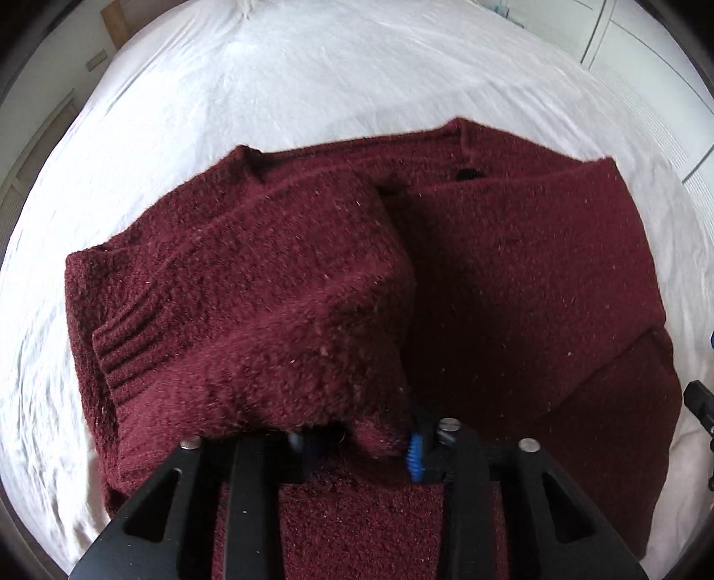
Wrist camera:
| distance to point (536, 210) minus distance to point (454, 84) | -17.5 cm |
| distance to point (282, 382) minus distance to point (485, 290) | -5.4 cm |
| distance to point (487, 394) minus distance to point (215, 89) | -21.6 cm |
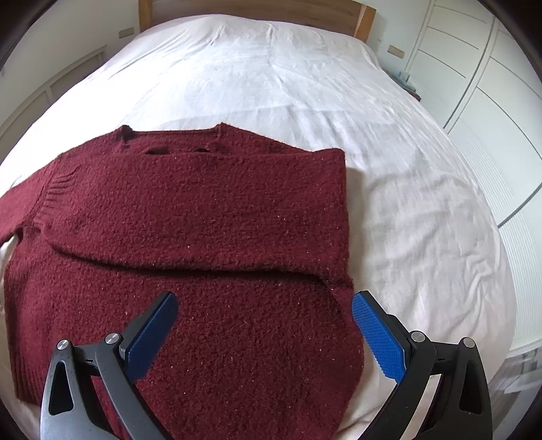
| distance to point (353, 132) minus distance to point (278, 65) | -18.1 cm |
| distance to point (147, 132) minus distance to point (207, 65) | -20.5 cm |
